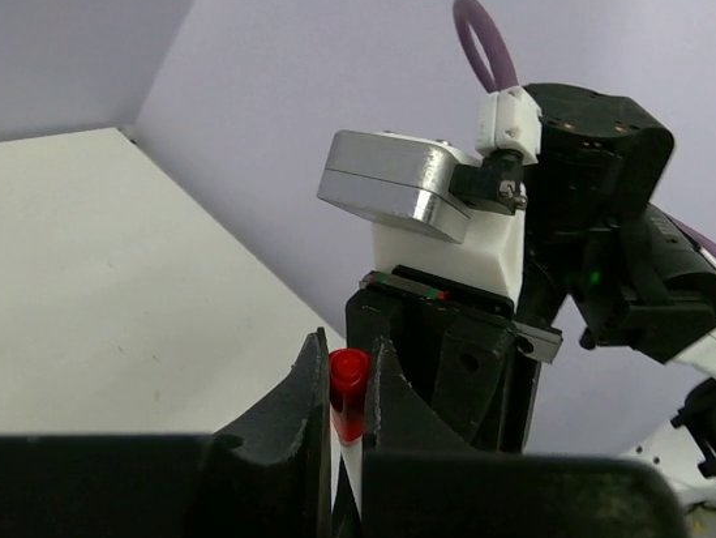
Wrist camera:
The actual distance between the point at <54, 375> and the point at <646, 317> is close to 494 mm.
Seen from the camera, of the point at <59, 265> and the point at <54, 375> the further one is the point at <59, 265>.
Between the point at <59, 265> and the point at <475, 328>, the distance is 540 mm.
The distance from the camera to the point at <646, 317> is 236 mm.
